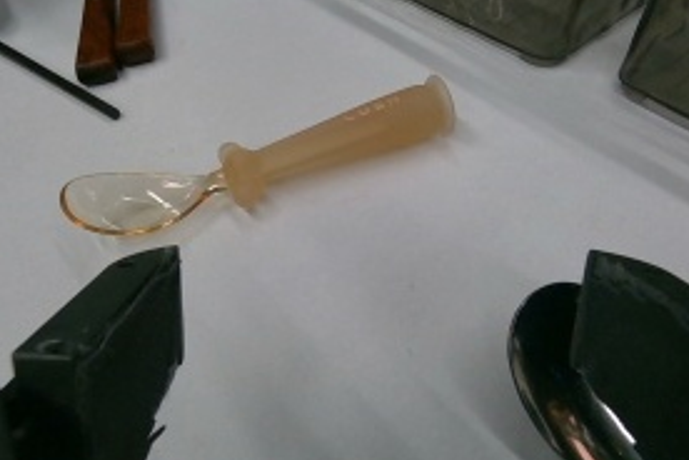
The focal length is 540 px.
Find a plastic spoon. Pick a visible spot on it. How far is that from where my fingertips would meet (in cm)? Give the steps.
Where the fingertips would meet: pixel (366, 269), depth ≈ 11.2 cm
Plastic spoon: pixel (116, 203), depth ≈ 18.5 cm
Ahead = object depth − fingertip depth = 18.5 − 11.2 = 7.3 cm
Right of the fingertips ≈ -8.0 cm
Down from the fingertips ≈ -1.8 cm
Distance = √(ahead² + right² + down²) = √(7.3² + (-8.0)² + (-1.8)²) = 11.0 cm
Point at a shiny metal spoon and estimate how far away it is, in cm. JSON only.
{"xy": [582, 431], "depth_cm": 11.0}
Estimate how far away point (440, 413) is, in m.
0.131
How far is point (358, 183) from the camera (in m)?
0.181
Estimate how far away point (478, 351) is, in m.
0.140
